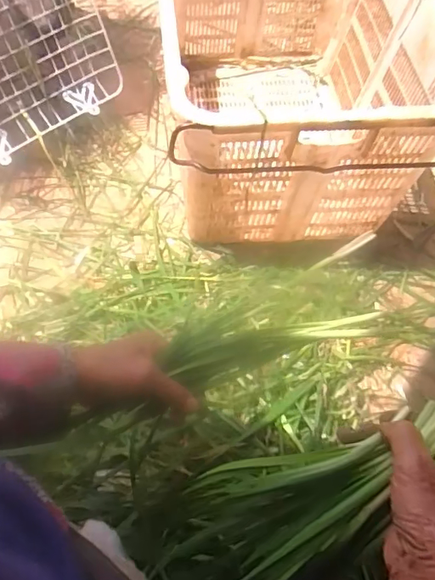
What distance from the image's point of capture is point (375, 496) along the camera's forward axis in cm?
40.0

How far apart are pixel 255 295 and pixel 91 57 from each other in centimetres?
63.2

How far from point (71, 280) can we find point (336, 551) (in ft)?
2.340

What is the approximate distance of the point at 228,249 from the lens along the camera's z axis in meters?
1.055

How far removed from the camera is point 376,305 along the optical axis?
1.036 m

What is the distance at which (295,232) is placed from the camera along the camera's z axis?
1050 millimetres

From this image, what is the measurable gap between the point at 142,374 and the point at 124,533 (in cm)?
30.4

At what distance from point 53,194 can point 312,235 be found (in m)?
0.578

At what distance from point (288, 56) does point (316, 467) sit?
1.281 m

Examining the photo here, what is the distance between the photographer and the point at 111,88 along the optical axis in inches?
42.74

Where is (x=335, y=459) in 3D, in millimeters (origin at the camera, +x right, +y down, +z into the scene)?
(91, 136, 406)

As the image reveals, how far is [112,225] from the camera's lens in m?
1.053

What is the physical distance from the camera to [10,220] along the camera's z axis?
1.030m

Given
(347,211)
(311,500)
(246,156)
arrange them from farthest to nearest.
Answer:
(347,211)
(246,156)
(311,500)

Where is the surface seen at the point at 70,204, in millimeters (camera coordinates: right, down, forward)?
(-333, -193, 1074)

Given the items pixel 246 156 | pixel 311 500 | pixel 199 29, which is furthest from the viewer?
pixel 199 29

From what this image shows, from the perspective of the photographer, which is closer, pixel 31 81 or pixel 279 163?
pixel 279 163

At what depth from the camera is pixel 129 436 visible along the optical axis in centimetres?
64.9

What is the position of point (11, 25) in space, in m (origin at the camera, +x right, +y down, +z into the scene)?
(-0.409, -0.522, 0.927)

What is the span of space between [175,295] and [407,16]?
2.311 ft

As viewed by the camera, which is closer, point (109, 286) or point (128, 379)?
point (128, 379)

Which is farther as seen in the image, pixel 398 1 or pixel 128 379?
pixel 398 1

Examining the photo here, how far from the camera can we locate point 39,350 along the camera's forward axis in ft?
1.372
